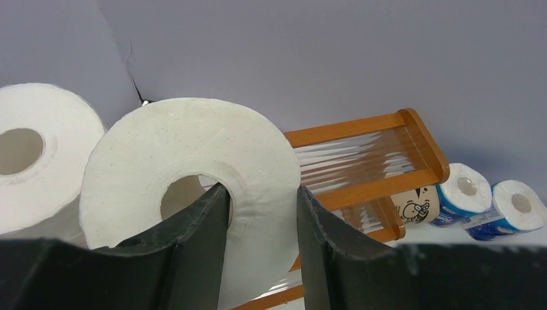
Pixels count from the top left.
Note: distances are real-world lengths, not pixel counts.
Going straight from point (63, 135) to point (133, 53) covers 0.438 m.
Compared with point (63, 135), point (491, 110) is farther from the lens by 0.282 m.
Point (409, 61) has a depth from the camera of 0.433 m.
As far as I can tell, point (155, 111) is 0.131 m from the camera.
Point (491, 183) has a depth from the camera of 0.662 m.
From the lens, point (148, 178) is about 0.129 m away.
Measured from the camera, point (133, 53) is 0.562 m away.
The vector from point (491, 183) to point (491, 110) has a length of 0.277 m.
